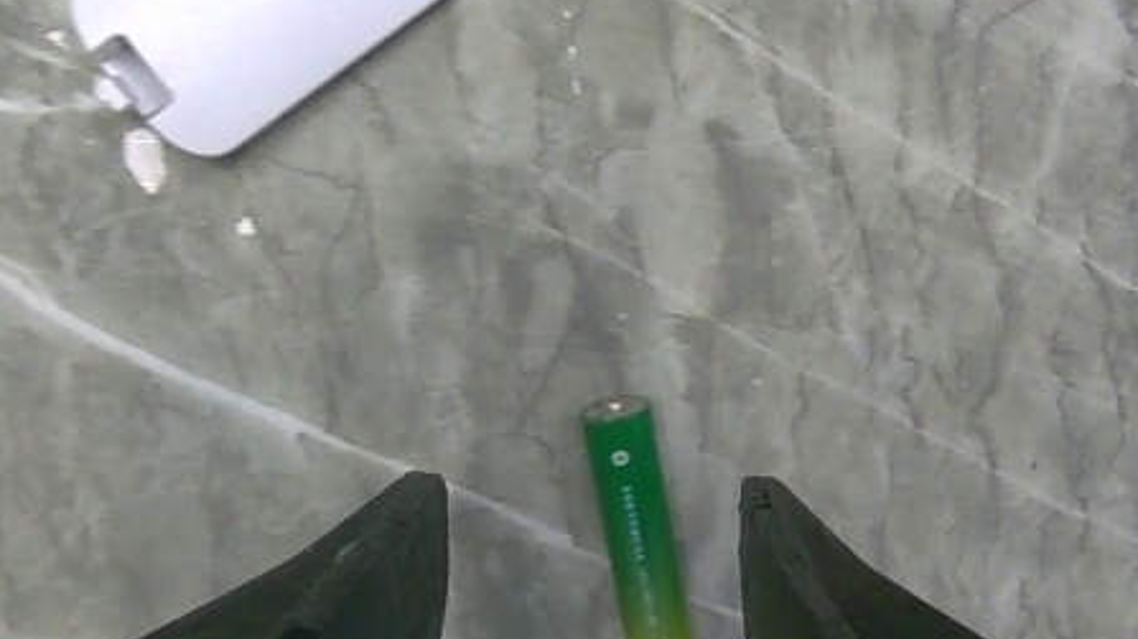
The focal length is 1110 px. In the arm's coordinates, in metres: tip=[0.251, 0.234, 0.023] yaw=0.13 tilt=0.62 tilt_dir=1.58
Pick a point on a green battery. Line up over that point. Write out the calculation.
Green battery: pixel (619, 416)
Going straight down, the gripper lands at: (583, 485)
Gap right in the picture ≈ 0.005 m
Gap up in the picture ≈ 0.010 m
Picture right, in the arm's axes = (cos(yaw), sin(yaw)) = (cos(0.13), sin(0.13)) = (0.992, 0.130)
Picture up, in the arm's axes = (-sin(yaw), cos(yaw)) = (-0.130, 0.992)
Move = gap right · picture right + gap up · picture up = 0.005 · (0.992, 0.130) + 0.010 · (-0.130, 0.992) = (0.004, 0.011) m
Goal = tip + move = (0.251, 0.234) + (0.004, 0.011) = (0.255, 0.245) m
Length of the move = √(0.004² + 0.011²) = 0.012 m
Already lined up (within 0.02 m)? 0.012 < 0.02, so yes
